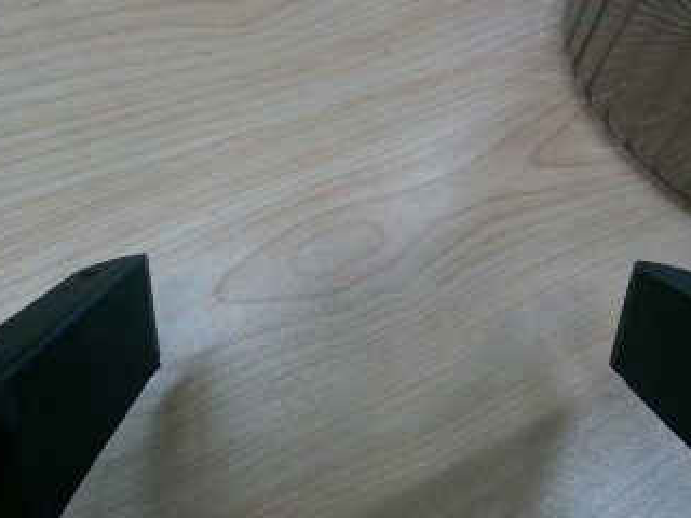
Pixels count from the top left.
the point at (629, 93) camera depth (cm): 14
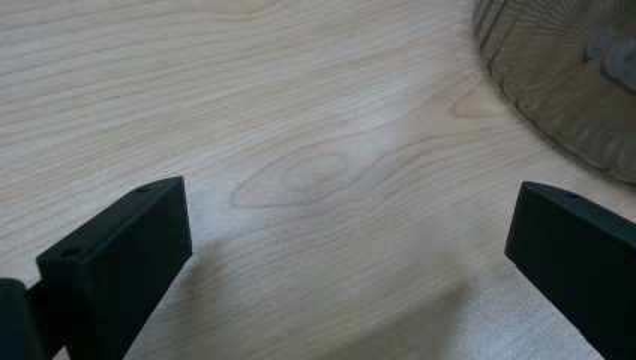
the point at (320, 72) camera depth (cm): 14
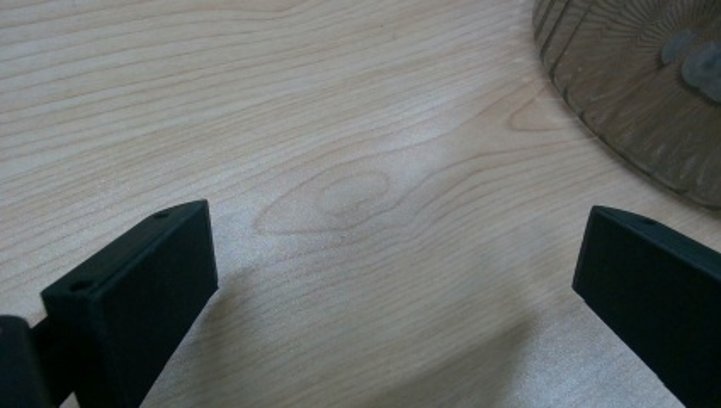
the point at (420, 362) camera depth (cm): 10
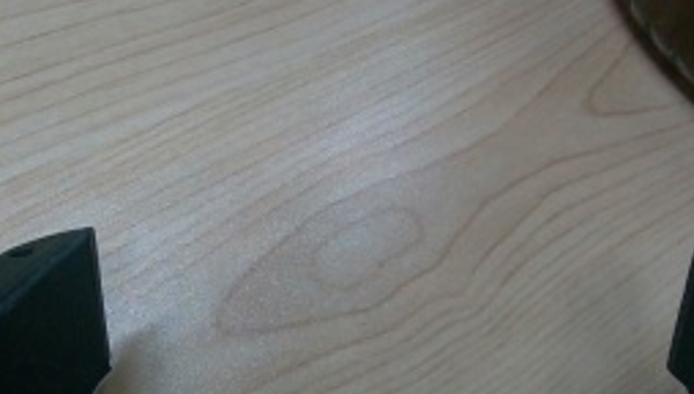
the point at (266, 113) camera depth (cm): 13
